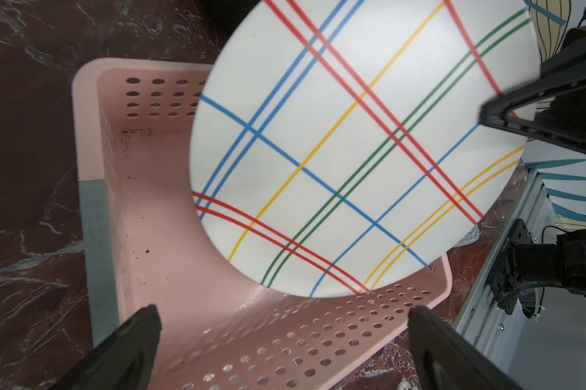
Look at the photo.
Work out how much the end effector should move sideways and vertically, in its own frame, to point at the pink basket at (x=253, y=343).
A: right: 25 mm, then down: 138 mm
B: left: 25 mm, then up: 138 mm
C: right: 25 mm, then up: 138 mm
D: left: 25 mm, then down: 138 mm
D
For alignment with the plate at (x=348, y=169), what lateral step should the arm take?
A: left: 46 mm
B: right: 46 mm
B
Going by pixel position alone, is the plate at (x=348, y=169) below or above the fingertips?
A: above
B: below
A
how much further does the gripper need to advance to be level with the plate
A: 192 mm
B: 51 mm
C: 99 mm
C
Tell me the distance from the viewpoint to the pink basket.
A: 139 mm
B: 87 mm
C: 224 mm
C
